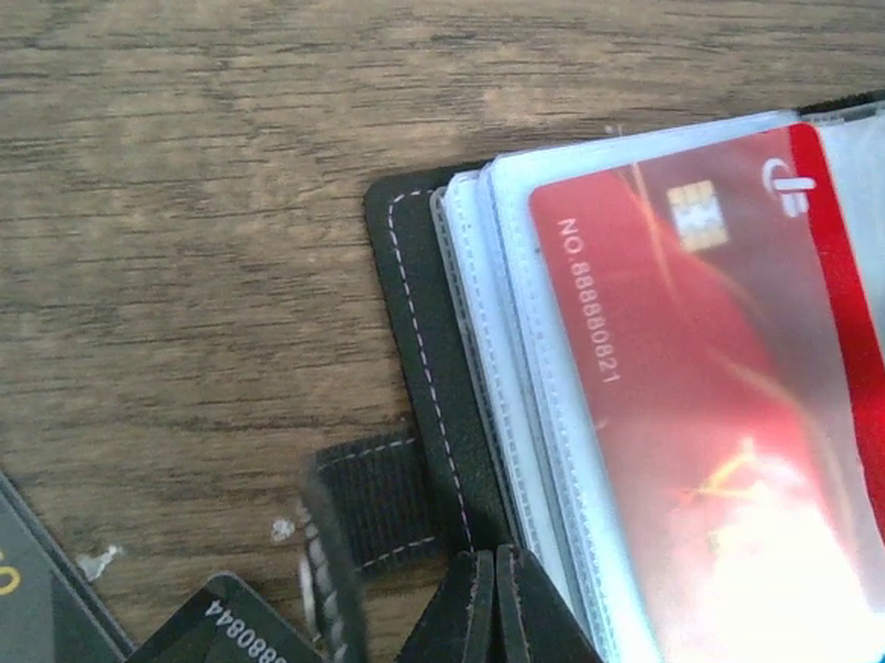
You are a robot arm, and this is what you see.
(1) To pan the camera from the red credit card at (714,410) toward the strap at (372,501), which way should it turn, right or left?
1: left
2: right
Solution: 1: left
(2) Would pulling the red credit card at (714,410) to the right bring it closer to the centre of the photo?
1: no
2: yes
Solution: 1: no
